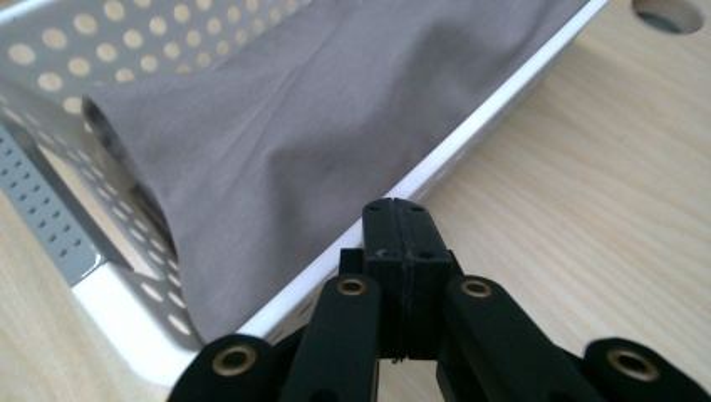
I'd like the distance from the camera to pixel <518, 123>.
=> about 21.8 centimeters
I'd like the distance from the camera to pixel <698, 168>.
=> about 20.4 centimeters
I'd like the distance from the camera to pixel <83, 124>.
=> about 20.7 centimeters
I'd like the distance from the camera to pixel <495, 272>.
=> about 17.8 centimeters
I'd like the distance from the camera to pixel <517, 292>.
=> about 17.4 centimeters
